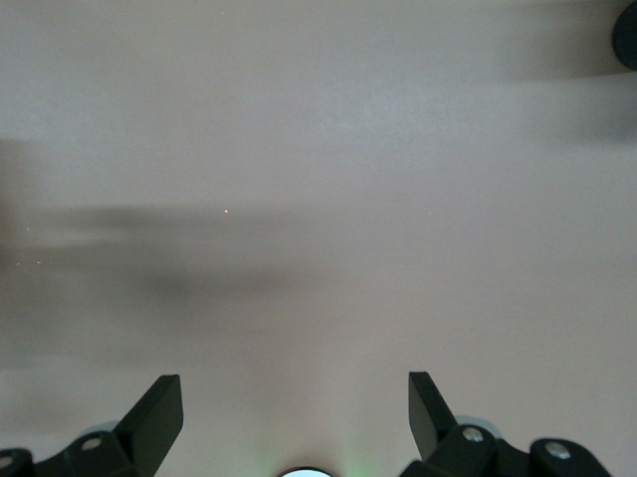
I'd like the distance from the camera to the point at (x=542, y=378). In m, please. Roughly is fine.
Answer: ~0.65 metres.
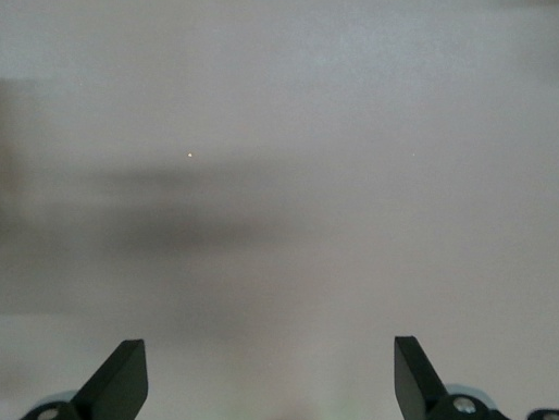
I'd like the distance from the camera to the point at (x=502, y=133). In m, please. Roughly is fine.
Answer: ~0.56 metres.
